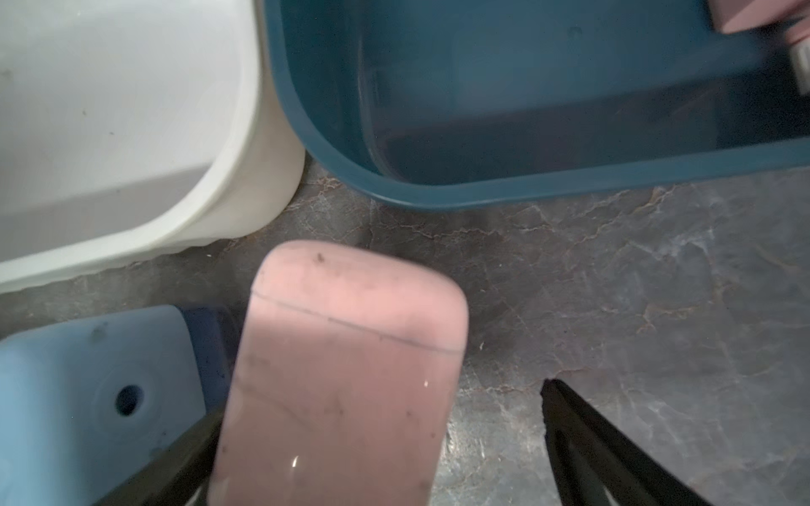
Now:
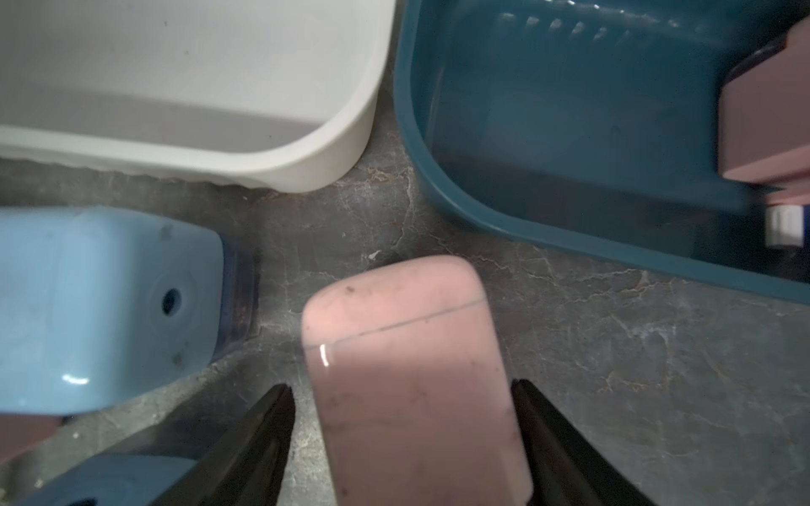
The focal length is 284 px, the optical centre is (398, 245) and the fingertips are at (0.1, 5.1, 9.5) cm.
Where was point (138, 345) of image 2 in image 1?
[95, 461]
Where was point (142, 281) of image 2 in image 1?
[79, 395]
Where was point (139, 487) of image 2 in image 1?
out of view
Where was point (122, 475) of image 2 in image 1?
out of view
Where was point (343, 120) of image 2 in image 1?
[233, 147]
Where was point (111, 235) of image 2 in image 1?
[27, 363]
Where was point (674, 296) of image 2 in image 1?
[700, 194]
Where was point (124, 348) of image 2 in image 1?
[77, 470]
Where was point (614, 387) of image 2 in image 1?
[655, 321]
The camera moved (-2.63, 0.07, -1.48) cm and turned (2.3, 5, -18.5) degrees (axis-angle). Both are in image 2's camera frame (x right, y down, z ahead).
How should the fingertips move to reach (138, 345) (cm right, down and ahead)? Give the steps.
In image 1: (95, 461)
Lens distortion: small
Without the rotation = (95, 461) rotated by (-2.3, -5, 18.5) degrees = (-39, 378)
Disparity in x = -39 - 138 = -177 px
Pixels from centre = -39 - 398 = -437 px
Depth = (focal length * move right - pixels from centre * move ahead) / disparity = (284 * (-2.63) - (-437) * (-1.48)) / (-177) = (-746.92 - 646.76) / (-177) = -1393.68 / (-177) = 7.9 cm
Right of the camera ≈ -7.2 cm
Down from the camera ≈ 2.6 cm
Offset = (right, down, depth) - fingertips = (-7.2, 2.6, 7.9) - (0.1, 5.1, 9.5) = (-7.3, -2.5, -1.6) cm
Between the fingers? no
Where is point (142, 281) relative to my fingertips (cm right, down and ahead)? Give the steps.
In image 1: (79, 395)
Lens distortion: small
Without the rotation = (79, 395) rotated by (-2.3, -5, 18.5) degrees = (-29, 299)
Disparity in x = -29 - 142 = -171 px
Pixels from centre = -29 - 398 = -427 px
Depth = (focal length * move right - pixels from centre * move ahead) / disparity = (284 * (-2.63) - (-427) * (-1.48)) / (-171) = (-746.92 - 631.96) / (-171) = -1378.88 / (-171) = 8.1 cm
Right of the camera = (x - centre x) * depth / focal length = (142 - 398) * 8.1 / 284 = -7.3 cm
Down from the camera = (y - centre y) * depth / focal length = (281 - 245) * 8.1 / 284 = 1.0 cm
Offset = (right, down, depth) - fingertips = (-7.3, 1.0, 8.1) - (0.1, 5.1, 9.5) = (-7.4, -4.1, -1.4) cm
Between the fingers? no
